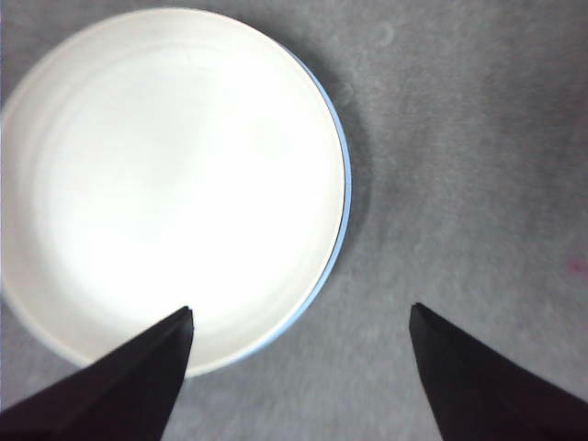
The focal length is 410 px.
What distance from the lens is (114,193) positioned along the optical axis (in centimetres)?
26.6

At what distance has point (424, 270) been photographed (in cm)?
23.8

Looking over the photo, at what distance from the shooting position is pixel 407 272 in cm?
23.9

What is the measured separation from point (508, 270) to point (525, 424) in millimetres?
180

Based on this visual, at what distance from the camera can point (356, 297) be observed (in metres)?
0.242

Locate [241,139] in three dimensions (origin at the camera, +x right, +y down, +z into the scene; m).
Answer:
(-0.038, -0.050, 0.258)

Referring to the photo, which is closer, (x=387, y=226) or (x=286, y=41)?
(x=387, y=226)

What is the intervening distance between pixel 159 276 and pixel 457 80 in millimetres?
216

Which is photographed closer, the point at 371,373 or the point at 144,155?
the point at 371,373

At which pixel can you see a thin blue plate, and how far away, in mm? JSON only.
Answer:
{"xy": [343, 184], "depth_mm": 224}

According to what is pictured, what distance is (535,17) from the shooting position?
0.800 feet

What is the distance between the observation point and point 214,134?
0.261 meters

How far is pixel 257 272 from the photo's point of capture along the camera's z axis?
247mm

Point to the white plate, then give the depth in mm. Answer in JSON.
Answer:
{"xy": [165, 175], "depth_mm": 263}

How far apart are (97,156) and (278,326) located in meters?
0.161

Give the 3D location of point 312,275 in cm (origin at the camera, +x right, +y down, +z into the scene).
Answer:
(0.6, 3.1, 22.7)

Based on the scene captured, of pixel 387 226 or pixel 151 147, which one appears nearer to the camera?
pixel 387 226

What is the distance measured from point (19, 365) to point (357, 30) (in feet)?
1.009

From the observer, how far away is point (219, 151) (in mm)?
260
